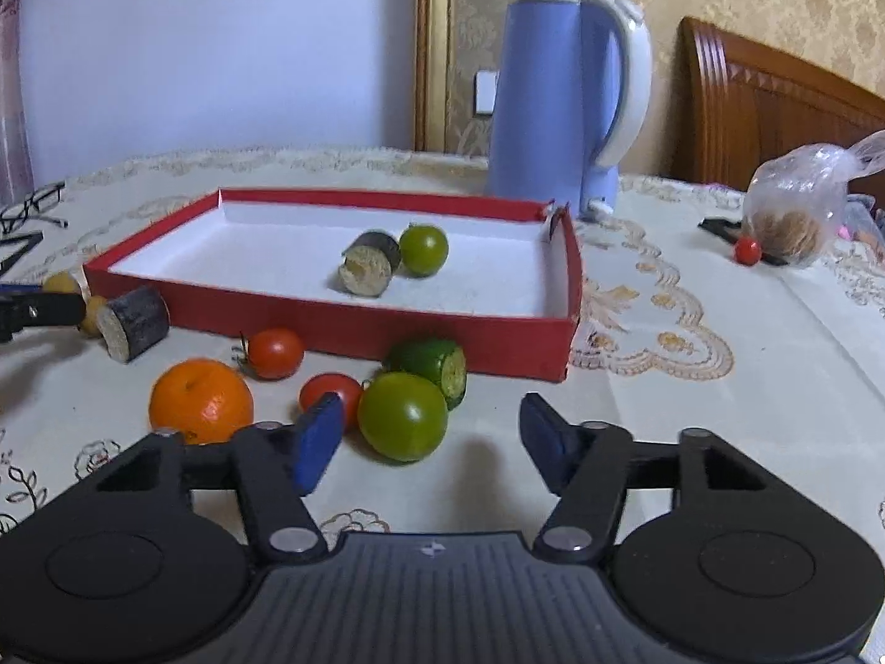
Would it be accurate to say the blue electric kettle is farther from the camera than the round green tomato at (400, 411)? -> yes
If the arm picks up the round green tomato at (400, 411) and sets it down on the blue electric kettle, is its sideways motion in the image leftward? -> no
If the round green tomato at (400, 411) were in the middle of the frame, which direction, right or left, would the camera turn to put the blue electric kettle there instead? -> right
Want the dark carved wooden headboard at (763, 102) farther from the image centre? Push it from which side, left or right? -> left
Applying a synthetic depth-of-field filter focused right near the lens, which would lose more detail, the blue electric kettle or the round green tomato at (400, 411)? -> the blue electric kettle
